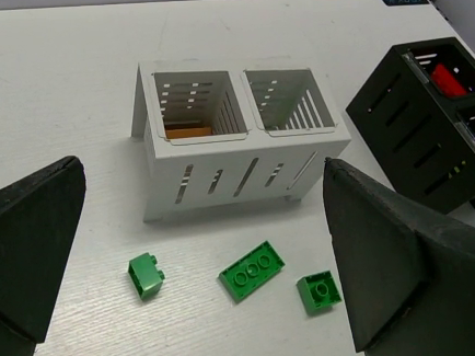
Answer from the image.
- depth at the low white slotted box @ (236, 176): 41.4 centimetres
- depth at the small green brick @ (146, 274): 39.1 centimetres
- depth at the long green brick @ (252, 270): 44.1 centimetres
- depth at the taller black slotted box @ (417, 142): 49.9 centimetres
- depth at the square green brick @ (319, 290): 43.9 centimetres
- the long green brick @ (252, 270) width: 3.3 centimetres
